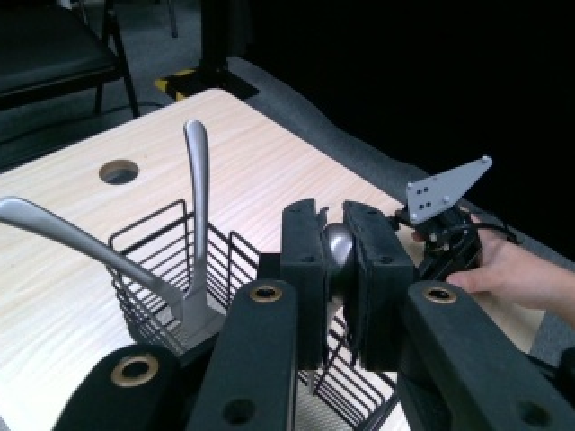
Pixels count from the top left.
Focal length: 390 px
Input: Guess how far the spot at (79, 281) is from the lens. Reply in plain English.
Output: That's 40.7 cm.
Input: Estimate the extra distance from the camera to the spot at (141, 38) compared with the spot at (281, 306). Reply in plain English.
Output: The spot at (141, 38) is farther by 195.8 cm.
Input: How far from the spot at (141, 38) is the spot at (281, 306)? Reply in plain English.
Output: That's roughly 229.5 cm.
Input: Is it more than 50 cm from the camera to the spot at (367, 399)?
Output: No.
Input: For this image, determine the depth of the spot at (101, 279). Reply in plain English.
Output: 41.1 cm.
Input: Camera distance of the spot at (60, 160)? Reply in plain English.
Output: The spot at (60, 160) sits about 51.8 cm away.
Input: Can you tell how far the spot at (124, 189) is from the camera? Reply in plain English.
Output: The depth is 49.9 cm.
Input: how far apart the spot at (101, 279) and the spot at (124, 189)
Reply in plain English.
Output: I'd say 13.3 cm.
